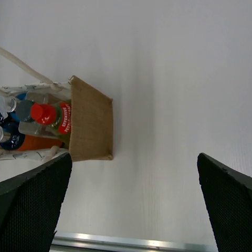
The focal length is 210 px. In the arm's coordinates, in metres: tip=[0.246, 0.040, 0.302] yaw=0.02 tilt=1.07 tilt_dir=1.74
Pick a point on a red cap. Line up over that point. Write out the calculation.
Red cap: at (43, 113)
Where the gripper would land: (171, 162)
Offset right in the picture ~ -0.154 m
Offset up in the picture ~ 0.063 m
Picture right, in the arm's axes = (cos(yaw), sin(yaw)) = (cos(0.02), sin(0.02)) = (1.000, 0.020)
Picture up, in the arm's axes = (-sin(yaw), cos(yaw)) = (-0.020, 1.000)
Move = offset right * picture right + offset up * picture up = -0.154 * (1.000, 0.020) + 0.063 * (-0.020, 1.000) = (-0.155, 0.060) m
Goal = tip + move = (0.246, 0.040) + (-0.155, 0.060) = (0.091, 0.100) m
Length of the move = sqrt((-0.155)**2 + 0.060**2) = 0.166 m
Lined up before the move (within 0.02 m)? 0.166 >= 0.02, so no
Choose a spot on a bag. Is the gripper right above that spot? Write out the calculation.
Bag: at (91, 126)
Where the gripper would land: (171, 162)
Offset right in the picture ~ -0.139 m
Offset up in the picture ~ 0.066 m
Picture right, in the arm's axes = (cos(yaw), sin(yaw)) = (cos(0.02), sin(0.02)) = (1.000, 0.020)
Picture up, in the arm's axes = (-sin(yaw), cos(yaw)) = (-0.020, 1.000)
Move = offset right * picture right + offset up * picture up = -0.139 * (1.000, 0.020) + 0.066 * (-0.020, 1.000) = (-0.140, 0.063) m
Goal = tip + move = (0.246, 0.040) + (-0.140, 0.063) = (0.106, 0.103) m
Length of the move = sqrt((-0.140)**2 + 0.063**2) = 0.154 m
Lined up (within 0.02 m)? 0.154 >= 0.02, so no
